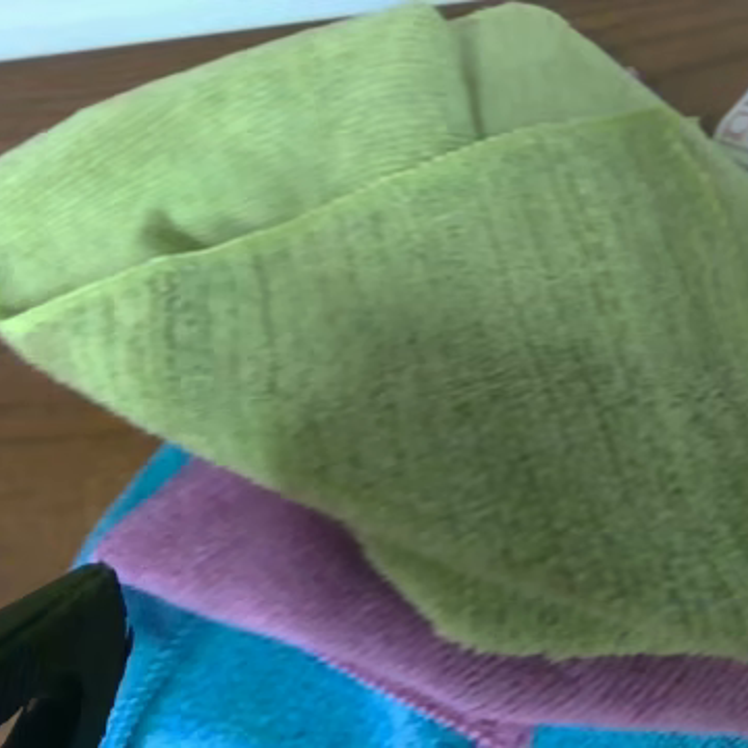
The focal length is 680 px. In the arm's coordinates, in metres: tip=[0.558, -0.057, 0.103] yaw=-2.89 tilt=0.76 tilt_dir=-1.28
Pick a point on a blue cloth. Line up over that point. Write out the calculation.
Blue cloth: at (223, 688)
Where the gripper would land: (448, 614)
Gap right in the picture ≈ -0.056 m
Gap up in the picture ≈ -0.019 m
Picture right, in the arm's axes = (cos(yaw), sin(yaw)) = (cos(-2.89), sin(-2.89)) = (-0.969, -0.249)
Picture up, in the arm's axes = (-sin(yaw), cos(yaw)) = (0.249, -0.969)
Move = gap right × picture right + gap up × picture up = -0.056 × (-0.969, -0.249) + (-0.019) × (0.249, -0.969) = (0.050, 0.032) m
Target = tip + move = (0.558, -0.057) + (0.050, 0.032) = (0.608, -0.025) m
Distance to move = √(0.050² + 0.032²) = 0.059 m
Lined up already (within 0.02 m)? 0.059 ≥ 0.02, so no
